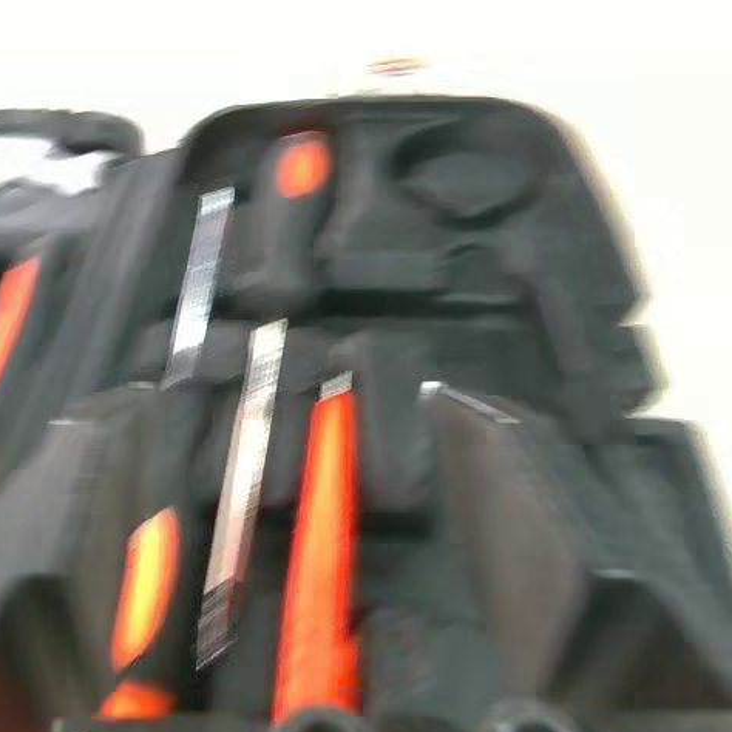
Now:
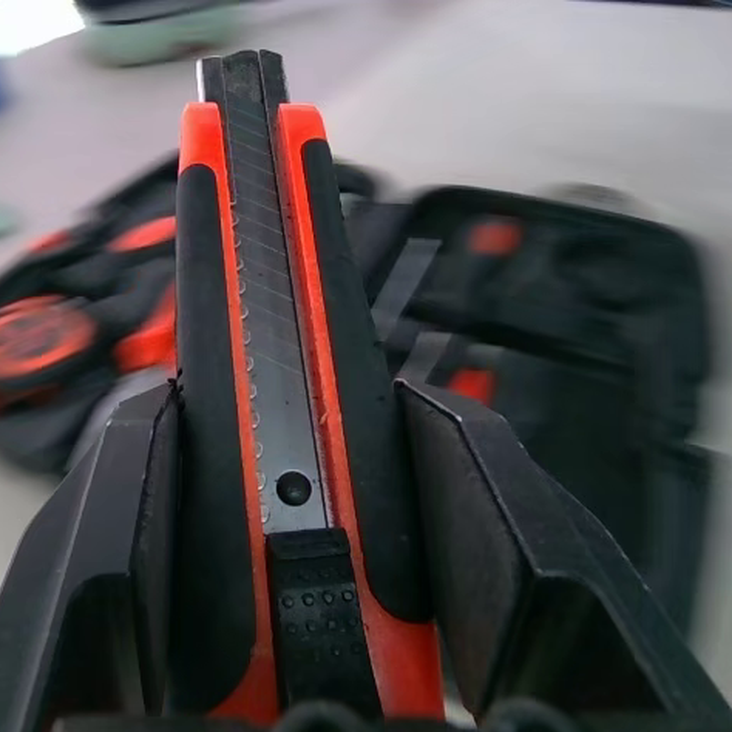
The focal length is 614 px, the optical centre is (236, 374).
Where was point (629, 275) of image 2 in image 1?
[477, 173]
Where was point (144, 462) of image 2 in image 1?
on the gripper
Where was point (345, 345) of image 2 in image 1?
moved
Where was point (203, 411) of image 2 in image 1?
moved
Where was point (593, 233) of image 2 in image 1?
[420, 129]
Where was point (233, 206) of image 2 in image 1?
out of view
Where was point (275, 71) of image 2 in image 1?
out of view
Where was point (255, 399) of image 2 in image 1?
out of view
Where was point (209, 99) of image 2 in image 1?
out of view
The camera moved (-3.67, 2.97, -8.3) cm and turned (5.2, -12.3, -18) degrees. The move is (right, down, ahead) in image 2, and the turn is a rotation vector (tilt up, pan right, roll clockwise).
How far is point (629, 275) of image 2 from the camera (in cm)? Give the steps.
Same point in image 1: (477, 173)
Lens distortion: too large to triangulate
Estimated depth ≈ 27.7 cm
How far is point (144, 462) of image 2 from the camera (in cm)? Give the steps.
Same point in image 1: it moves with the camera, so can't triangulate
Estimated depth ≈ 6.9 cm
